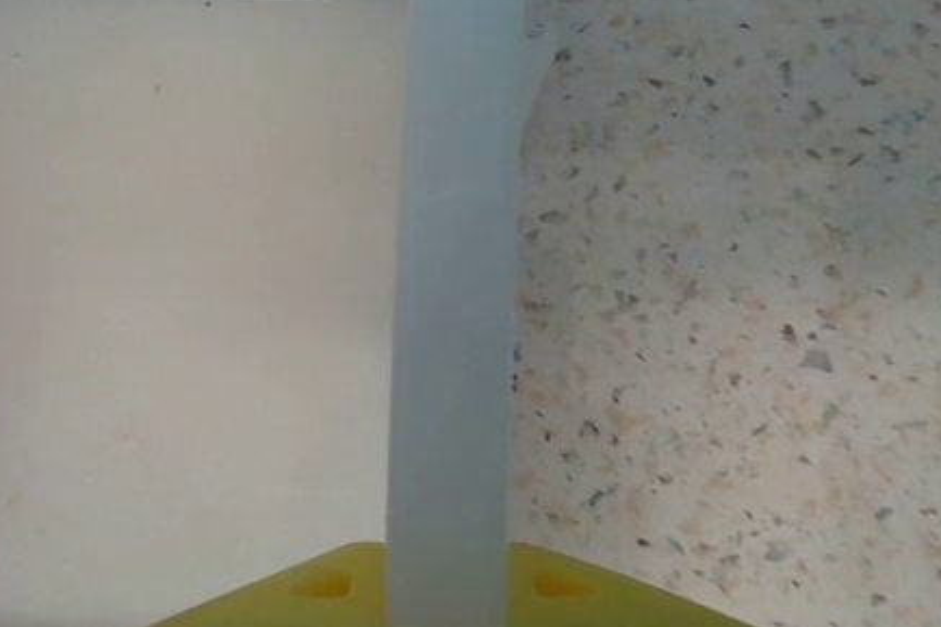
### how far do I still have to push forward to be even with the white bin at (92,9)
10 cm

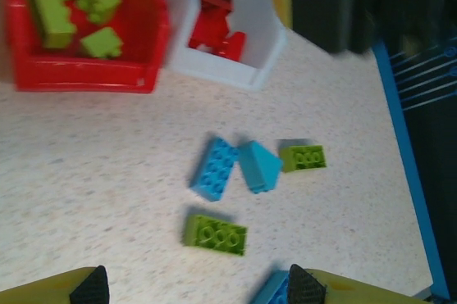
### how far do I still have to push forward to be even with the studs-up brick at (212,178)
22 cm

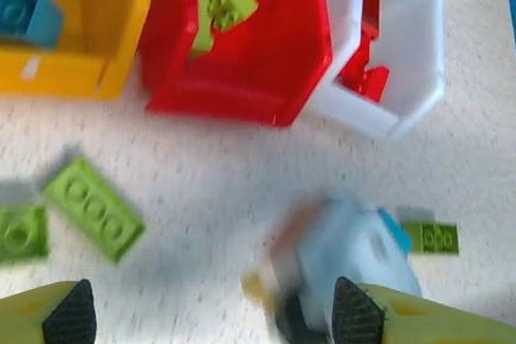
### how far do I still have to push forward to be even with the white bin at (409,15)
39 cm

